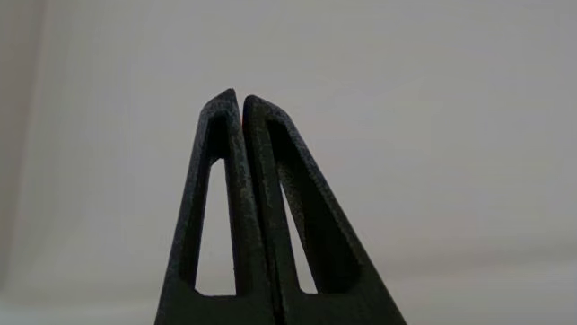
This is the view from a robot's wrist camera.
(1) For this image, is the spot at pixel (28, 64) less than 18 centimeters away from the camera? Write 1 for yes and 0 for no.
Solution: 0
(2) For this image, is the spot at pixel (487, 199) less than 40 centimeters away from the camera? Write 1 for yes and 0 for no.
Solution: 1
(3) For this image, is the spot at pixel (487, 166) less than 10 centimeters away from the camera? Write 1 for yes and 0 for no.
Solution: 0
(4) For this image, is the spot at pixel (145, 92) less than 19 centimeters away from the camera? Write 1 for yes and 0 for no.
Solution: 0
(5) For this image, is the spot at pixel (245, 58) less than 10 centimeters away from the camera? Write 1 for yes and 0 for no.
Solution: 0
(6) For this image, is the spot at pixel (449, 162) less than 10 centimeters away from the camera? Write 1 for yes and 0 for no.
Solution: 0
